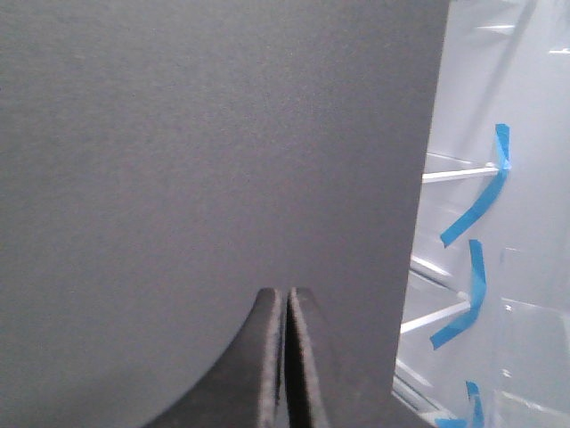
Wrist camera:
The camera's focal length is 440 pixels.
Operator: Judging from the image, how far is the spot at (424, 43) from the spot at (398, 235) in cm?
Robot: 15.9
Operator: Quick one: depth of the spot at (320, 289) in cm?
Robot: 34.5
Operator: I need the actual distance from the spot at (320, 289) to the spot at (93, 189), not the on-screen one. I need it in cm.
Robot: 18.7
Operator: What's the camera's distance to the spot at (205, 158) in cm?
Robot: 26.7
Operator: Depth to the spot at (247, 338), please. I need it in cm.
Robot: 8.9
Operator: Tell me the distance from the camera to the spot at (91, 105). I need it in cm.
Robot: 22.4
